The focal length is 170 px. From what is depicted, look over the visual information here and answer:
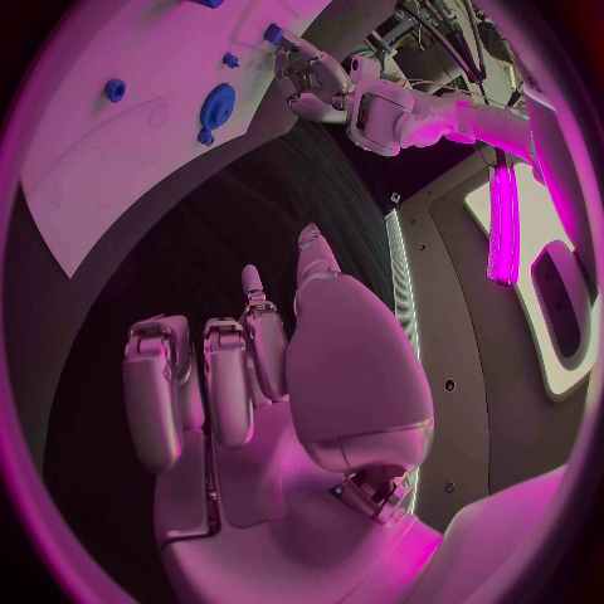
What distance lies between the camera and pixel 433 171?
72.19 inches

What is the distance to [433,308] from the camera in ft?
4.20

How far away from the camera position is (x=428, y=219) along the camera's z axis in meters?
1.74

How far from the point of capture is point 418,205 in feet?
6.56

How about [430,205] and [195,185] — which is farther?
[430,205]

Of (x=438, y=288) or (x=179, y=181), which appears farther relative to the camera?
(x=438, y=288)

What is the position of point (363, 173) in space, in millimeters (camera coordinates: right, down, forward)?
(1086, -1681, 2358)

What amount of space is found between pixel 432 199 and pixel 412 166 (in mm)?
554

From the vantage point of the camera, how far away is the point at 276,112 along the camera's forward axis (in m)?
0.37

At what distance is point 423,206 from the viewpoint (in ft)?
6.22

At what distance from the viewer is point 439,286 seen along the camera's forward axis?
1304 millimetres

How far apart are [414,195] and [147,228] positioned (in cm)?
318.8

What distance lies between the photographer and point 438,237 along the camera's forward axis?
59.37 inches

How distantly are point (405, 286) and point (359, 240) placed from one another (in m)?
0.74

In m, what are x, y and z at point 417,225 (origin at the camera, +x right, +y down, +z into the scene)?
(1.633, -0.820, 1.878)

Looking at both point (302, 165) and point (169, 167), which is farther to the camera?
point (302, 165)

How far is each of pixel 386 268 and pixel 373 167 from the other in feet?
4.77
